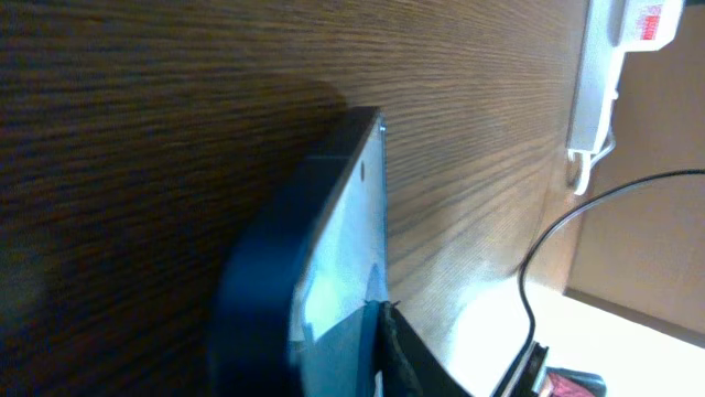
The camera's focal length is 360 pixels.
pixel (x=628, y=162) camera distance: 68.6 centimetres
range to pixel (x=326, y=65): 8.4 centimetres
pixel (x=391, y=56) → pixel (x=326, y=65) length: 2.7 centimetres
